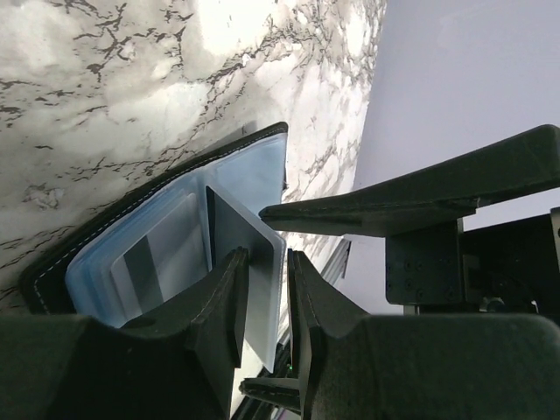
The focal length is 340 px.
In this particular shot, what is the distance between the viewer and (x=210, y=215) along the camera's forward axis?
170 mm

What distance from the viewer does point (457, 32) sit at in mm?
471

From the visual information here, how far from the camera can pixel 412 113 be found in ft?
1.752

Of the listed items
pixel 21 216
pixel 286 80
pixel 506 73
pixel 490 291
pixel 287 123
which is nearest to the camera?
pixel 21 216

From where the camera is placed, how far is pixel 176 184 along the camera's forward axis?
15.1 centimetres

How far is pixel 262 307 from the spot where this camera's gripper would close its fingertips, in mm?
24

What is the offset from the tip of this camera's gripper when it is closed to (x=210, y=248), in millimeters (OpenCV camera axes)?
(-32, 0, 33)

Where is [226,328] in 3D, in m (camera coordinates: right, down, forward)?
(-0.018, 0.036, 0.106)

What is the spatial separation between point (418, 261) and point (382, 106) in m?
0.430

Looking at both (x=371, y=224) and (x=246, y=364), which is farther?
(x=246, y=364)

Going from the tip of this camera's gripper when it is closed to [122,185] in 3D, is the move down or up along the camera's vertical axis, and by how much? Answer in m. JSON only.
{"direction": "up", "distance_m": 0.030}

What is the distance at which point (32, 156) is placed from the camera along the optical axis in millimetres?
97

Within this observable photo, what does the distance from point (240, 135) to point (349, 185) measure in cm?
39.0

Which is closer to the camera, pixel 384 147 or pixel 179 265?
pixel 179 265

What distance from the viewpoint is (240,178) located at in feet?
0.623

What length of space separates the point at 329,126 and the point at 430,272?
0.762 ft

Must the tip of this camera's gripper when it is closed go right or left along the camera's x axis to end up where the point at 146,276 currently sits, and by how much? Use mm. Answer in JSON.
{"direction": "left", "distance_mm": 48}

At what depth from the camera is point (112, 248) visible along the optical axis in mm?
120

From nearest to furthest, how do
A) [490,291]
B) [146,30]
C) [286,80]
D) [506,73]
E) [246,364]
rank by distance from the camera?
1. [146,30]
2. [490,291]
3. [286,80]
4. [246,364]
5. [506,73]

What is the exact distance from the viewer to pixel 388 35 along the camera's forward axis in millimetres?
505

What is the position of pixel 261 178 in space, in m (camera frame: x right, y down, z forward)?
(-0.013, -0.022, 0.206)

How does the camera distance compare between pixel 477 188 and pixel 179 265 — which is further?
pixel 179 265

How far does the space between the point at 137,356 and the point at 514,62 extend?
1.879ft

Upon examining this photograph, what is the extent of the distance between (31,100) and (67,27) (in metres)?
0.023

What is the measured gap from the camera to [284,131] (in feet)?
0.738

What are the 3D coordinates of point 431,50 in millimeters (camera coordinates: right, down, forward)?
(215, -237, 491)

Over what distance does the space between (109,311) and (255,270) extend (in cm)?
5.8
